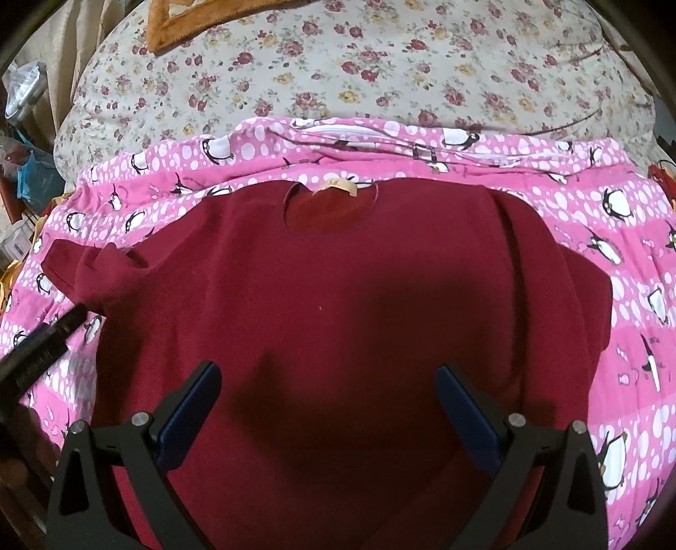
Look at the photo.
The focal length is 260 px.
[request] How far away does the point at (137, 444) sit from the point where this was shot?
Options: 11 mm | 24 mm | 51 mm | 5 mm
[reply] 51 mm
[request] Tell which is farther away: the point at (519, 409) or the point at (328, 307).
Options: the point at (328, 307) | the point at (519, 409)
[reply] the point at (328, 307)
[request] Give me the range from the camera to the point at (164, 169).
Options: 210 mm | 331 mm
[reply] 331 mm
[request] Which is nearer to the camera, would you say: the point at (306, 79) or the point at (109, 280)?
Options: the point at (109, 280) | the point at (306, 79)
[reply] the point at (109, 280)
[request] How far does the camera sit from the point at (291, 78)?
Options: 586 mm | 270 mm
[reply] 270 mm
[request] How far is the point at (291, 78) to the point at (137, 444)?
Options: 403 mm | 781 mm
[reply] 403 mm
